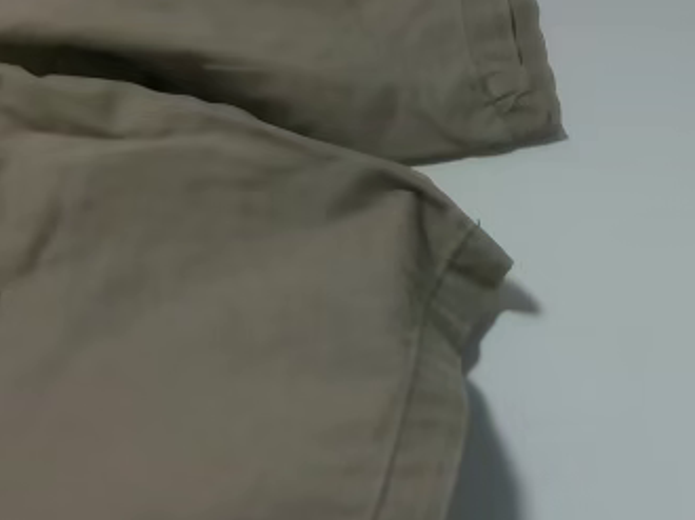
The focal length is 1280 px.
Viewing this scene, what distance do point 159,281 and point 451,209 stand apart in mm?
110

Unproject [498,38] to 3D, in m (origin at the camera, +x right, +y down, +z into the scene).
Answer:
(0.067, -0.098, 0.569)

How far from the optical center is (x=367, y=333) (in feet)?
1.40

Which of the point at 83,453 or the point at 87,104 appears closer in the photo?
the point at 83,453

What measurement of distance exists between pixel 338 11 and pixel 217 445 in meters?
0.24

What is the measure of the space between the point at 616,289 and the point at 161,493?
0.607ft

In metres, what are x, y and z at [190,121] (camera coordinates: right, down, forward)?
(-0.061, -0.055, 0.517)

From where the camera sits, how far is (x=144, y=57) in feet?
1.81

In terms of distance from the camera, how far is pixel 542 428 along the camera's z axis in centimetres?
43.7

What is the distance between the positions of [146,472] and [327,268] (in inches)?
3.84

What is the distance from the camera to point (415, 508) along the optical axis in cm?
37.1

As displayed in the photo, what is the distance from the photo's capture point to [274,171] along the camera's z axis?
503 mm

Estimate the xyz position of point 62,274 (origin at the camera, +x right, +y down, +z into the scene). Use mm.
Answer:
(-103, 6, 480)

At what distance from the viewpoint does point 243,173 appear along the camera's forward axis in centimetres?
50.0

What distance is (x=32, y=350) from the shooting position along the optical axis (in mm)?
459

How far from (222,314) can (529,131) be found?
16.0 cm

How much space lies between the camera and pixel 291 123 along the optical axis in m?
0.54

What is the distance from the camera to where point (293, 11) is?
22.85 inches

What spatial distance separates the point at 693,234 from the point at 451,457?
16.8 cm

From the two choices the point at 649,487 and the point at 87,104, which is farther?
the point at 87,104
